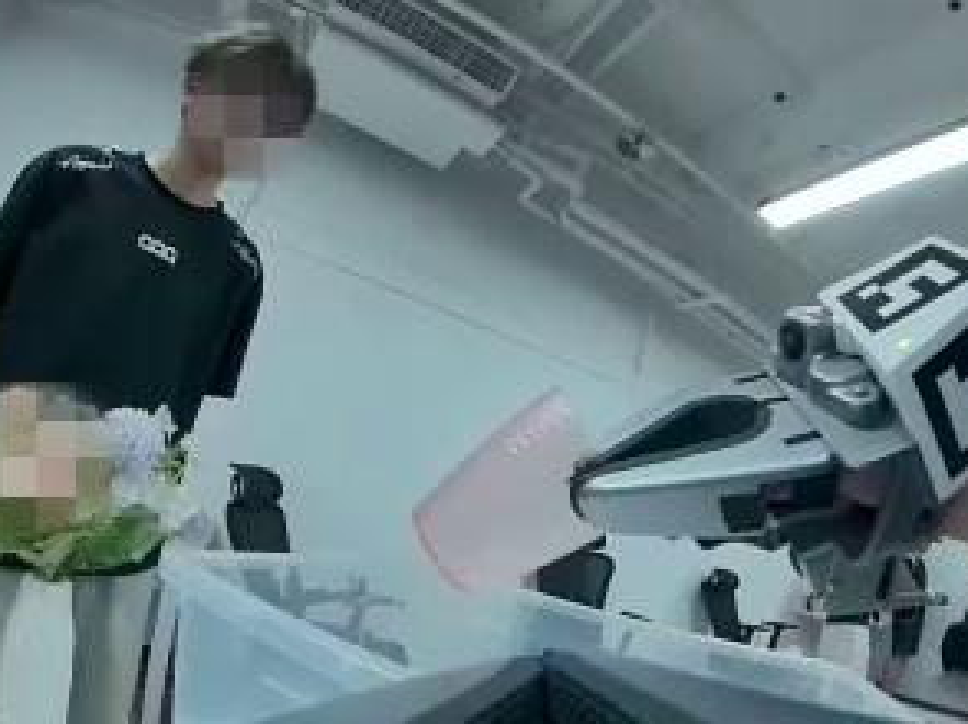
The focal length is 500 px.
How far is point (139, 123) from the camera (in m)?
1.895
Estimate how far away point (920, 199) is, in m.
2.872
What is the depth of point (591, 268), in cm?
337.2
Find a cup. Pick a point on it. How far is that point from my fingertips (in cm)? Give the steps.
Where the fingertips would meet: pixel (578, 638), depth ≈ 11.0 cm
Cup: pixel (498, 495), depth ≈ 22.9 cm
Forward = object depth - fingertip depth = 22.9 - 11.0 = 11.9 cm
Right of the fingertips ≈ -2.9 cm
Down from the fingertips ≈ -1.3 cm
Straight-line distance = √(forward² + right² + down²) = √(11.9² + (-2.9)² + (-1.3)²) = 12.3 cm
